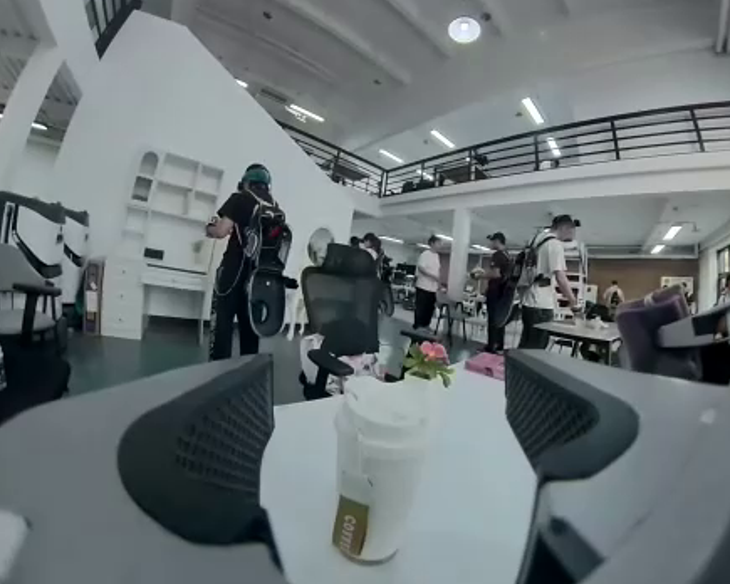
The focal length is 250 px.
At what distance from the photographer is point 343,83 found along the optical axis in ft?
18.184

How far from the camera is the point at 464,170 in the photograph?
4.593 m

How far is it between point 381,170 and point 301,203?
3.474 meters

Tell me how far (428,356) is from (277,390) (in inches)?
67.84

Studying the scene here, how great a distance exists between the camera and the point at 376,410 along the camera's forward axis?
206 millimetres

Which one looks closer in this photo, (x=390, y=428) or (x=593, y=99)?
(x=390, y=428)

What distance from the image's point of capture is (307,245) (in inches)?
141.18

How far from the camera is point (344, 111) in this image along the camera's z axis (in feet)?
22.243

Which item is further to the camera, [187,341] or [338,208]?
[338,208]

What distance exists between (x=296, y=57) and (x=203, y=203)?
17.414 feet

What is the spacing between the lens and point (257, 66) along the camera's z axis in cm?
502.9

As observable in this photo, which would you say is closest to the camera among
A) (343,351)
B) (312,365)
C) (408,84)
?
(312,365)

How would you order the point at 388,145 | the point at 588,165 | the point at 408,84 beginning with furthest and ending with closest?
the point at 388,145, the point at 408,84, the point at 588,165

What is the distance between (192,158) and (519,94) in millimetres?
6079

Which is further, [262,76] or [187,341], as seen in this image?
[262,76]

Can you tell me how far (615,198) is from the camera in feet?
7.676

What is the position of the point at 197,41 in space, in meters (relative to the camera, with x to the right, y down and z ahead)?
(-2.311, -2.992, 1.948)

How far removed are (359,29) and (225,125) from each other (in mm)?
4351

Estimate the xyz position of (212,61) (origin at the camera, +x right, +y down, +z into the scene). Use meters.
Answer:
(-2.087, -2.770, 2.161)

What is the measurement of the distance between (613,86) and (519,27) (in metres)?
2.261

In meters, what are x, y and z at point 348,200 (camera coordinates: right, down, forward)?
(-0.292, -1.453, 3.881)

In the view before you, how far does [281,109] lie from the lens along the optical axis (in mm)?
6564

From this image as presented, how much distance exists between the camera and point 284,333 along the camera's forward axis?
3477 millimetres
